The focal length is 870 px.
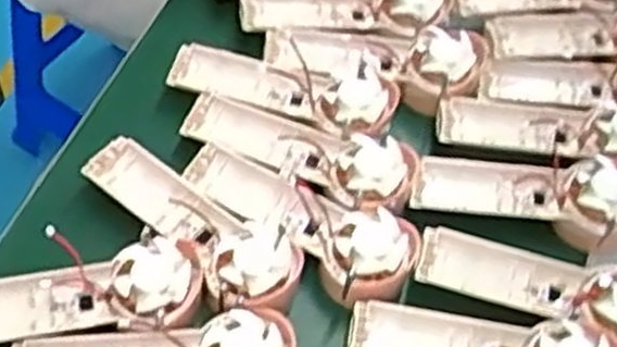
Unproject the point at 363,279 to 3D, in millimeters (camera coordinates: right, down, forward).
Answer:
(37, 71, 583)

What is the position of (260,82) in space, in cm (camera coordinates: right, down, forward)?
(-3.8, -7.2, 68.6)

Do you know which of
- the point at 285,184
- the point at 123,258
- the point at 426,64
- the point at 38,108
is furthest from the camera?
the point at 38,108

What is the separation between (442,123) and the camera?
2.243ft

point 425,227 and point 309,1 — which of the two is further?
point 309,1

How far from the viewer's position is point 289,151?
651 mm

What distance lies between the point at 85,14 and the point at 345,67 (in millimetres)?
473

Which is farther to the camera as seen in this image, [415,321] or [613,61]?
[613,61]

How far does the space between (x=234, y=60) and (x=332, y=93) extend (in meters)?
0.085

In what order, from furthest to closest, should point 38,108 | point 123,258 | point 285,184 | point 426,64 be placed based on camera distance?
point 38,108
point 426,64
point 285,184
point 123,258

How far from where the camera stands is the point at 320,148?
0.654 metres

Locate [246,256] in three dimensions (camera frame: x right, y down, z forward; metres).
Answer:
(-0.041, 0.055, 0.571)

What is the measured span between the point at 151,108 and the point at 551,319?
13.02 inches

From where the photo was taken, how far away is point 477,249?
24.31 inches

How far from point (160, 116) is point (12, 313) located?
0.612 ft

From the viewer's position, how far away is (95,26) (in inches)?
42.39

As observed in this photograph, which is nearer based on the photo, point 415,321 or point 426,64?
point 415,321

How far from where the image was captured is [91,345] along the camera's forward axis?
0.548 meters

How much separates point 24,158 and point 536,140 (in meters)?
1.156

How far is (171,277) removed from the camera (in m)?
0.555

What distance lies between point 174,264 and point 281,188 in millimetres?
105

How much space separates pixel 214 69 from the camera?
0.690 m

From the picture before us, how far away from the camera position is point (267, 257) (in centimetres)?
57.0
